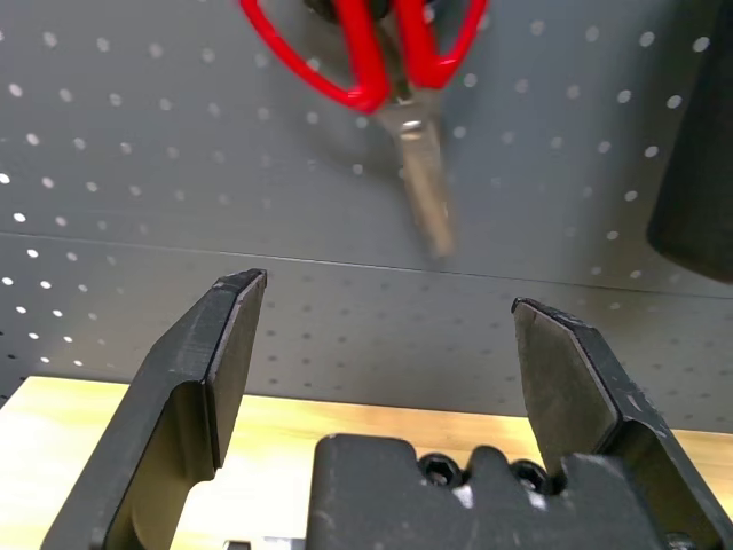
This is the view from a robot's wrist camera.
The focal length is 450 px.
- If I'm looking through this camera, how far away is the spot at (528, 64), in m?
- around 0.190 m
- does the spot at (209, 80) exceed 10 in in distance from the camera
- no
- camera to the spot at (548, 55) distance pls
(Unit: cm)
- around 18.7 cm
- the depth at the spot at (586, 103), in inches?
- around 7.8 in
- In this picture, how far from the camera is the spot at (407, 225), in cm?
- around 23.8 cm
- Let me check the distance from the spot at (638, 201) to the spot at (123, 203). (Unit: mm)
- around 266 mm
